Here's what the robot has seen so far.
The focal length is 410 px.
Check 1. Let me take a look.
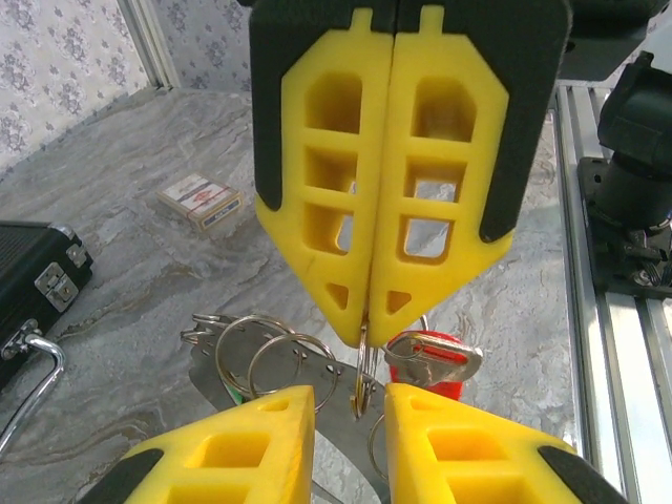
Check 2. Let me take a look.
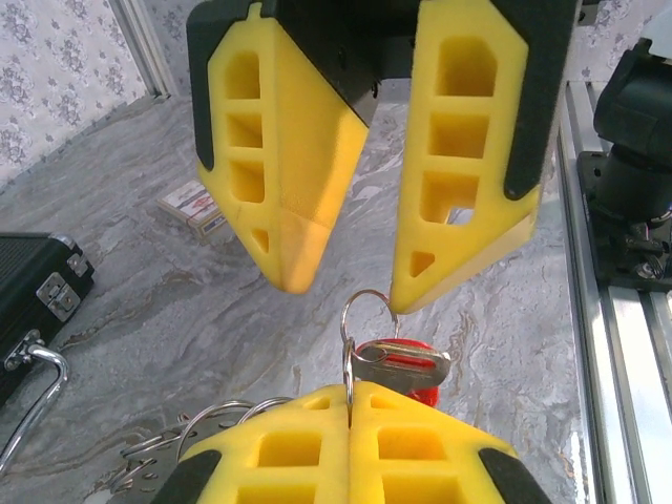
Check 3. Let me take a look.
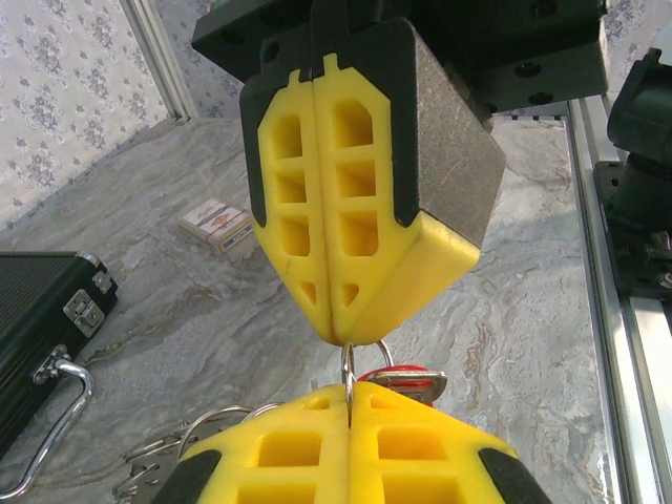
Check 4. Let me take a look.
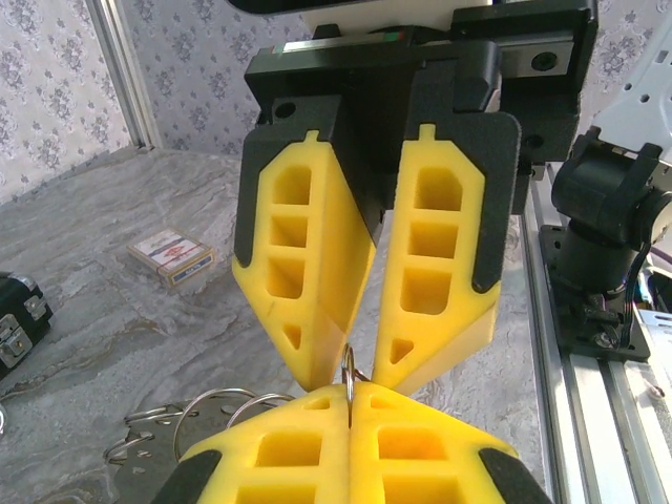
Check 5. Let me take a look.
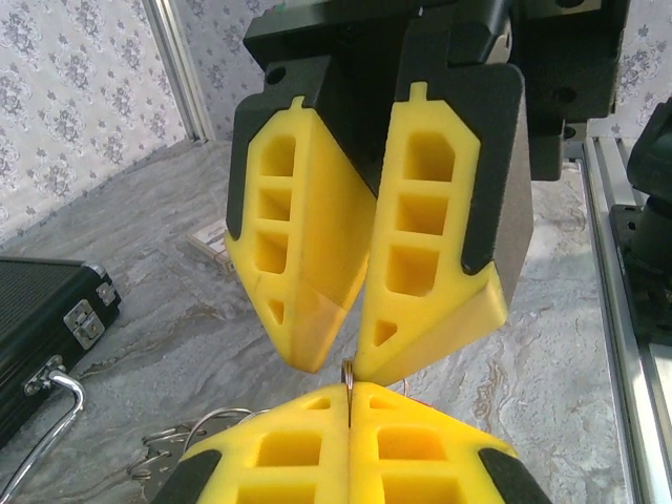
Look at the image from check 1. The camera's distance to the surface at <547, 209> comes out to 16.7 inches.
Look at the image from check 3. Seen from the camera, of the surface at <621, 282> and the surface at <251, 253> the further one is the surface at <251, 253>.
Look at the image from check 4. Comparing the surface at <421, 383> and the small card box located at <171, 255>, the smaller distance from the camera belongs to the surface at <421, 383>.
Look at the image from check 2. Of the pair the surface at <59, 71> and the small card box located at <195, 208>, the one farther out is the surface at <59, 71>.
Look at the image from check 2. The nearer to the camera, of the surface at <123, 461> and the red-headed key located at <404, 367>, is the red-headed key located at <404, 367>.
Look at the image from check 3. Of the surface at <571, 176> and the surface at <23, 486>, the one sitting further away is the surface at <571, 176>.
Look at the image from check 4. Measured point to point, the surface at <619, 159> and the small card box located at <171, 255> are 17.1 inches apart.
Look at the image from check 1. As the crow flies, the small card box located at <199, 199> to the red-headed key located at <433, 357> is 15.4 inches.
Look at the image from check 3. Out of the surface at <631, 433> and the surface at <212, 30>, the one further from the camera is the surface at <631, 433>.
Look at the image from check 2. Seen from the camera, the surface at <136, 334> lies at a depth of 14.1 inches.
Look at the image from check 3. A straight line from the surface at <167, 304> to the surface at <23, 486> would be 6.9 inches long.
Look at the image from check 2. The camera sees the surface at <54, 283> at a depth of 13.8 inches.
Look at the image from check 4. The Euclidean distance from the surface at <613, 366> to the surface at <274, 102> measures 14.1 inches.
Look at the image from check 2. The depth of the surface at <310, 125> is 4.1 inches.
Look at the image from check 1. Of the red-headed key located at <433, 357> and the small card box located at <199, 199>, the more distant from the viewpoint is the small card box.
